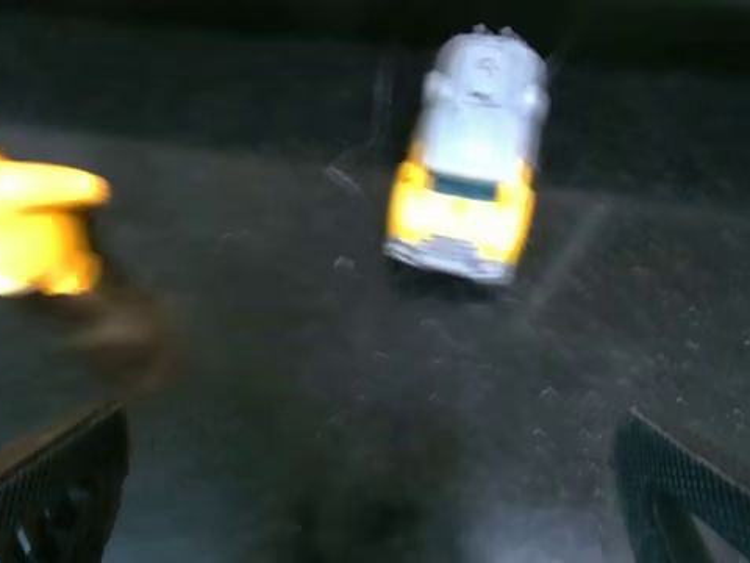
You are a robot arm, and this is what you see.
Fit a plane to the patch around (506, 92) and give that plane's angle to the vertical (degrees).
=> 74
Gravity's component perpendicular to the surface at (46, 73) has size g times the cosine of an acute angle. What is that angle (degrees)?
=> 0
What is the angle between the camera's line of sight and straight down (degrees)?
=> 26
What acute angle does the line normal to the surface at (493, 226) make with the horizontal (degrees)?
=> 43
